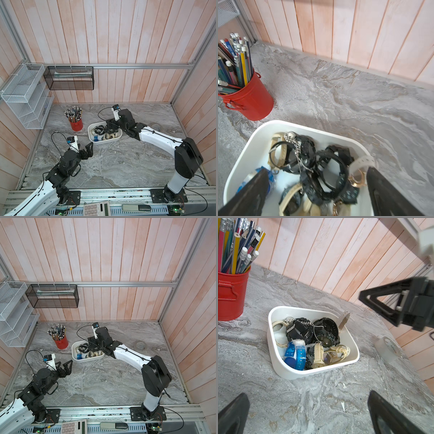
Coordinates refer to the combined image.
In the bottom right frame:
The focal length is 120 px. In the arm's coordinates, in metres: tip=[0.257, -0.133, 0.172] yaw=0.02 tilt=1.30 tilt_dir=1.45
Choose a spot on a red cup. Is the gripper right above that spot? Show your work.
Red cup: at (220, 293)
Going straight down, the gripper lands at: (263, 429)
Gap right in the picture ≈ -0.139 m
Gap up in the picture ≈ 0.167 m
Picture right, in the arm's axes = (cos(yaw), sin(yaw)) = (cos(0.02), sin(0.02)) = (1.000, 0.020)
Picture up, in the arm's axes = (-sin(yaw), cos(yaw)) = (-0.020, 1.000)
Move = gap right × picture right + gap up × picture up = -0.139 × (1.000, 0.020) + 0.167 × (-0.020, 1.000) = (-0.142, 0.164) m
Target = tip + move = (0.257, -0.133) + (-0.142, 0.164) = (0.115, 0.031) m
Length of the move = √((-0.142)² + 0.164²) = 0.217 m
Lined up (within 0.02 m)? 0.217 ≥ 0.02, so no
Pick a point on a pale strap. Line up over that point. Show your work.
Pale strap: at (343, 319)
Going straight down, the gripper lands at: (263, 429)
Gap right in the picture ≈ 0.142 m
Gap up in the picture ≈ 0.228 m
Picture right, in the arm's axes = (cos(yaw), sin(yaw)) = (cos(0.02), sin(0.02)) = (1.000, 0.020)
Picture up, in the arm's axes = (-sin(yaw), cos(yaw)) = (-0.020, 1.000)
Move = gap right × picture right + gap up × picture up = 0.142 × (1.000, 0.020) + 0.228 × (-0.020, 1.000) = (0.137, 0.231) m
Target = tip + move = (0.257, -0.133) + (0.137, 0.231) = (0.394, 0.098) m
Length of the move = √(0.137² + 0.231²) = 0.269 m
Lined up to begin with (within 0.02 m)? 0.269 ≥ 0.02, so no
